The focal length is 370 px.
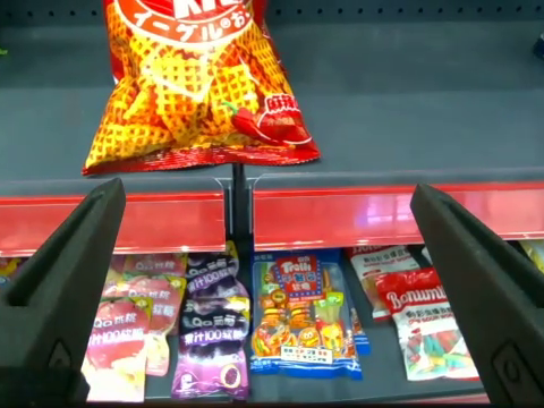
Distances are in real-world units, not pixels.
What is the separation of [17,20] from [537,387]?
0.55m

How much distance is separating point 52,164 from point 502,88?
39.0cm

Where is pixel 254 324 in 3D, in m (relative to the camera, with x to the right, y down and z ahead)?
(-0.030, 0.196, 0.601)

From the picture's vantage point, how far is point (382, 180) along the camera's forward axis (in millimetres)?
256

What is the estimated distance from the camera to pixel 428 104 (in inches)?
13.09

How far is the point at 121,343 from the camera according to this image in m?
0.57

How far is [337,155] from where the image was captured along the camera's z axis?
0.883 feet

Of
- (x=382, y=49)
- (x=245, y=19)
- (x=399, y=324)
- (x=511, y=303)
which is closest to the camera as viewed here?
(x=511, y=303)

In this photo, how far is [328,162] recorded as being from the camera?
26.2 centimetres

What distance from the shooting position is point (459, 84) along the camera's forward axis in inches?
14.33

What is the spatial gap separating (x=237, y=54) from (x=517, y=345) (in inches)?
7.75

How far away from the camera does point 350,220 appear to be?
0.25 meters

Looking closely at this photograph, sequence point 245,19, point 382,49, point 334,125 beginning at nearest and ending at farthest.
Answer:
1. point 245,19
2. point 334,125
3. point 382,49

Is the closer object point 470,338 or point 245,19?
point 470,338

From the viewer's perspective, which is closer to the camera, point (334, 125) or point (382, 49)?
point (334, 125)

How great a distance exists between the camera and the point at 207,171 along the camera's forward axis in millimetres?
246

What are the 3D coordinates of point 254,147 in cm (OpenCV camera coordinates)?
(-1.2, -3.7, 24.9)

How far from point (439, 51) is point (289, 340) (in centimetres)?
44.0

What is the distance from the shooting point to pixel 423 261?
0.70 metres

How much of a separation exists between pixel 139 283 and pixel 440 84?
54.7 cm

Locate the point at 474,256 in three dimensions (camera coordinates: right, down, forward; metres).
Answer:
(0.049, 0.013, 0.093)

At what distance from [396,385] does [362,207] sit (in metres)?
0.44

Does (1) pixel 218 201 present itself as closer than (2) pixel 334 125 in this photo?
Yes
